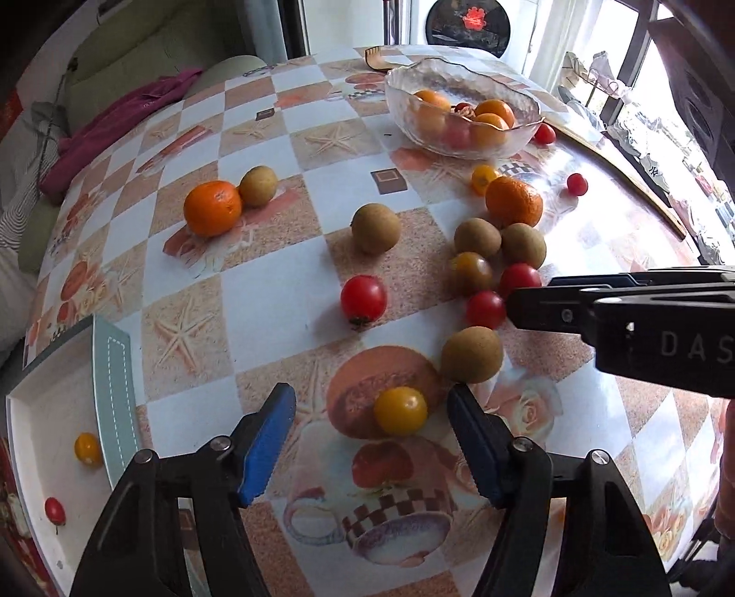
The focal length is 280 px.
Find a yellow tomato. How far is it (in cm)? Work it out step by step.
Pixel: (401, 409)
Opposite edges: (373, 411), (428, 411)
Apparent size = 428 - 373 = 55 px
True size: about 2.2 cm
Distance = focal length * true size / apparent size = 280 * 2.2 / 55 = 11.2 cm
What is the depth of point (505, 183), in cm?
13.7
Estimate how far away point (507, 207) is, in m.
0.138
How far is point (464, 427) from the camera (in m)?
0.089
